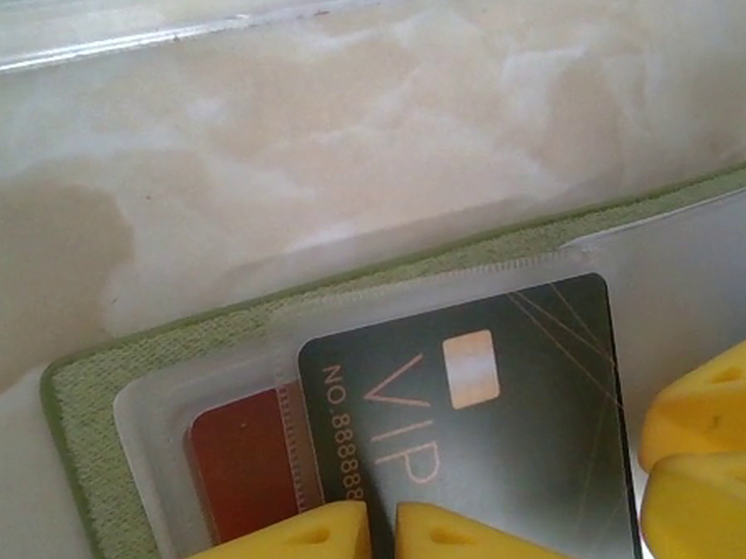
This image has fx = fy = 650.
Measured at the fingertips, my distance to the card holder located at 426,267 is 4.3 cm.
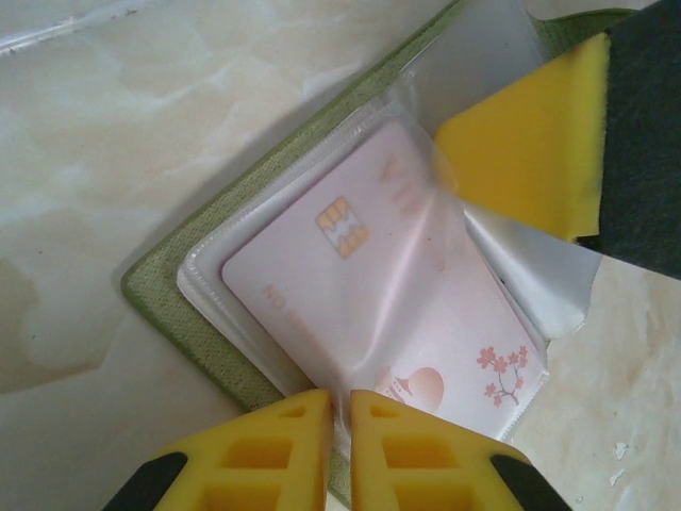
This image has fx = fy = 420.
Measured at the fingertips, my distance to the pale pink credit card located at 350,277 is 3.1 cm.
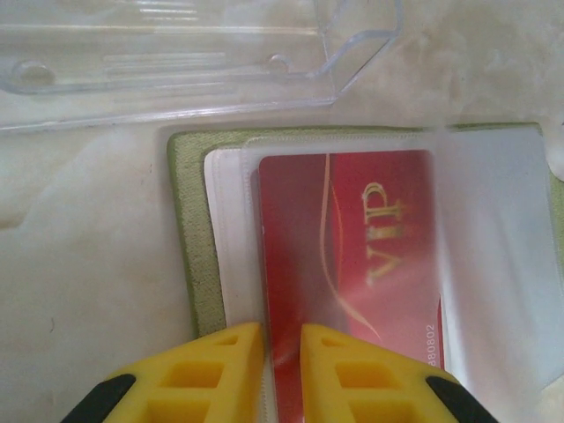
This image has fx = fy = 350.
Measured at the fingertips, my distance to the raised translucent sleeve page located at 497,248 is 9.6 cm.
